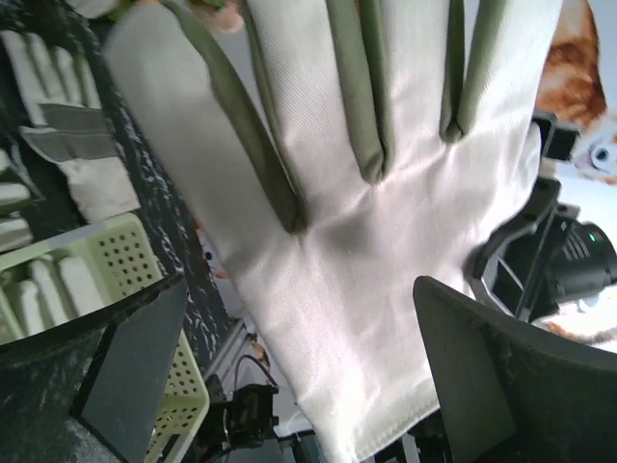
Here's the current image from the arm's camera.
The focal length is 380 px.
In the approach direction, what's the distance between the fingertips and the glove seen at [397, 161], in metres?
Estimated 0.035 m.
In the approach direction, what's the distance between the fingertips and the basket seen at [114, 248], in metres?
Estimated 0.222 m.
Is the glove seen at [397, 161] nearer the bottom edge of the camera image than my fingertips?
No.
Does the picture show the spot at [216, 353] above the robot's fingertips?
No.
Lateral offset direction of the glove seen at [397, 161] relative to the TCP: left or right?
Right, I think.
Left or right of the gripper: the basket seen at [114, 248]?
It's left for the basket seen at [114, 248].
